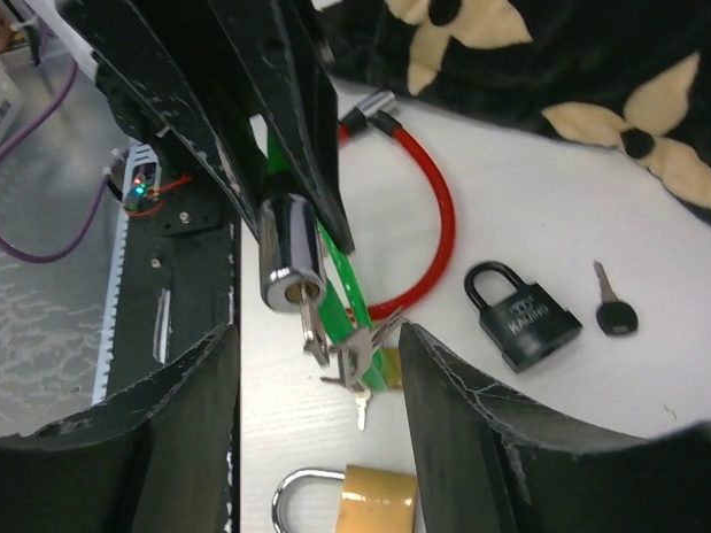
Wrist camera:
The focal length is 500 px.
Robot self-check: advance 5.7 cm in gripper direction; still short of the key at (616, 316)?
yes
does the gripper need to shift right to line up with the black padlock at (528, 326)
yes
The key at (616, 316) sits on which side of the fingers, left or right?
right
How far is the black padlock at (528, 326) in front of your fingers, counting only the gripper's forward direction (cm)? A rough figure will do.
11
